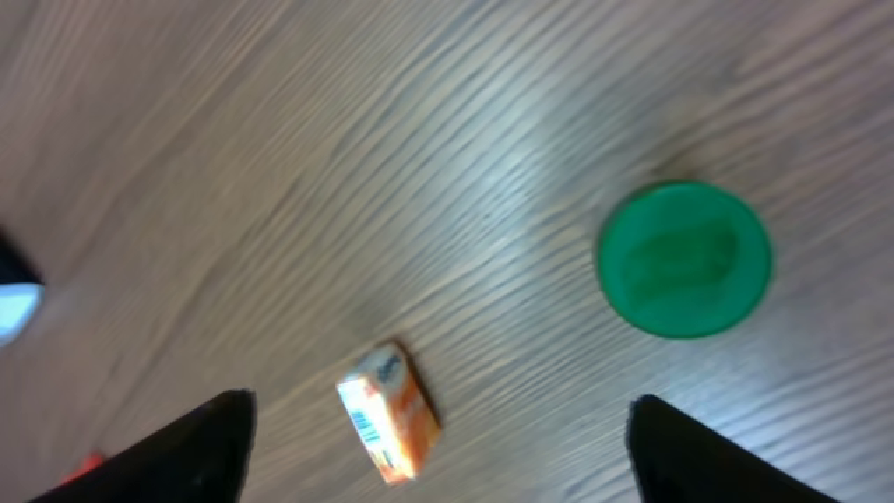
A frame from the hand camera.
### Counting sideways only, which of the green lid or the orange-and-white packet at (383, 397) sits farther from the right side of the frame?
The orange-and-white packet.

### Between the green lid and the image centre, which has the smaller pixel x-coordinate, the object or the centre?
The centre.

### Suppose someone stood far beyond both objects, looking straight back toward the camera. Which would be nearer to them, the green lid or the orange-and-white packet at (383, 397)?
The orange-and-white packet.

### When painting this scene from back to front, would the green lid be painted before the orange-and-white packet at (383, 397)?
No.

